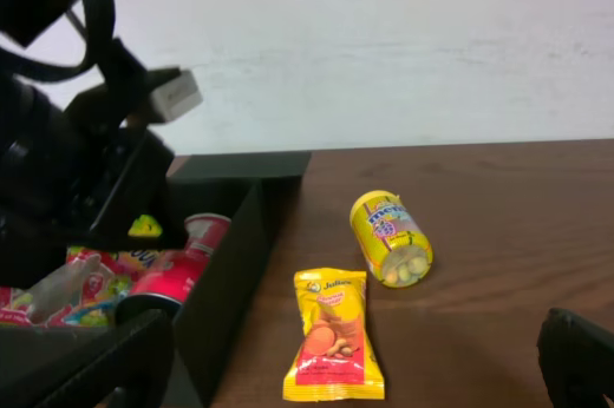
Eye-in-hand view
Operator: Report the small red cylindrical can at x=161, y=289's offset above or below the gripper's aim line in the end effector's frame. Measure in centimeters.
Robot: Move the gripper 9.2 centimeters down.
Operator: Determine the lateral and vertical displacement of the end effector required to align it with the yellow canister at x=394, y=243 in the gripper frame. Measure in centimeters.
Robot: Move 3.5 centimeters right and 9.1 centimeters down.
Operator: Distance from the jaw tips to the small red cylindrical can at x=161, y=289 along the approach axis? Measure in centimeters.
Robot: 13.6 centimeters in the pointing direction.
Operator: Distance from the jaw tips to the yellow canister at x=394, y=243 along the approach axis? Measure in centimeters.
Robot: 19.7 centimeters in the pointing direction.
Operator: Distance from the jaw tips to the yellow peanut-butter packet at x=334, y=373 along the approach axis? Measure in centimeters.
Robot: 10.7 centimeters in the pointing direction.
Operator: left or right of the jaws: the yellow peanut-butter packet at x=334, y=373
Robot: Looks like left.
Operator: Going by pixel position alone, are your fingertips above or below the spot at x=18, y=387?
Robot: The fingertips appear above the spot at x=18, y=387 in the photo.
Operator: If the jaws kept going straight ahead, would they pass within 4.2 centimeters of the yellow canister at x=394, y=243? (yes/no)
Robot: no
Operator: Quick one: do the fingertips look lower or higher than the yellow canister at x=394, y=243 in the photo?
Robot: The fingertips are lower in the photo.
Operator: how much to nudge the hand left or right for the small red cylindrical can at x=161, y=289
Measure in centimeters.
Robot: Close to 12.9 centimeters left.
